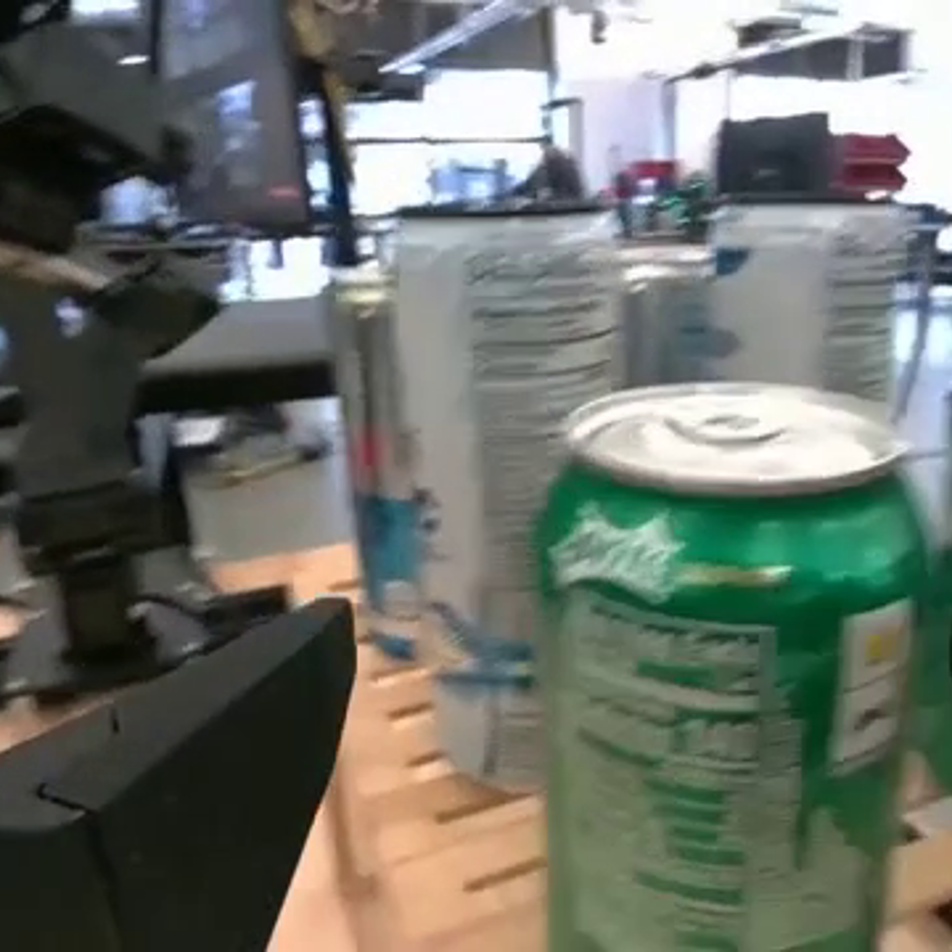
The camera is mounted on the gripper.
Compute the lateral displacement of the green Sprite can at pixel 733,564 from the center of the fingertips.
1.0 centimetres right.
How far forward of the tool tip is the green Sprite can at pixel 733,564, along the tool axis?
1.0 centimetres.
